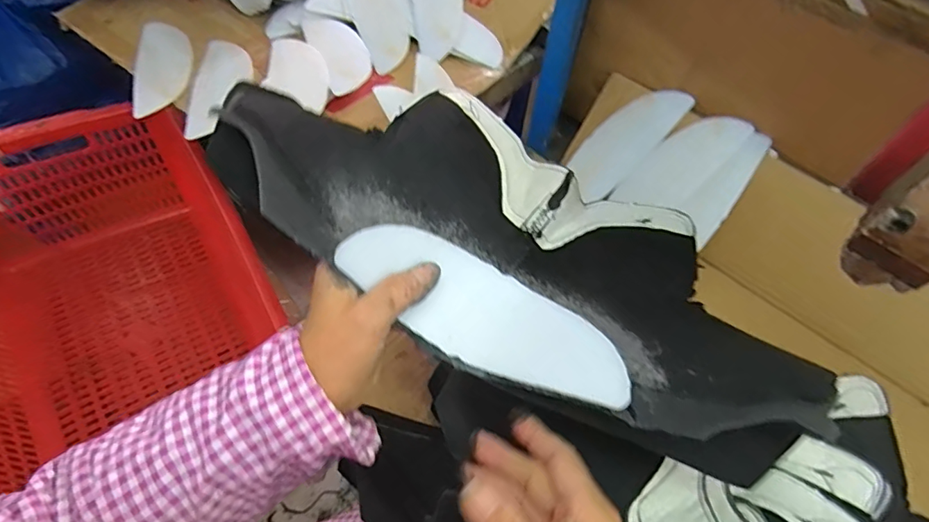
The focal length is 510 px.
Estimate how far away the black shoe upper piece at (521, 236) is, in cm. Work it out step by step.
Endpoints: (228, 95), (838, 432)
Physical span ≈ 43.9 cm
Span in pixels = √((838 − 228)² + (432 − 95)²) = 697 px
Distance = focal length × physical span / span in pixels = 510 × 43.9 / 697 = 32.1 cm
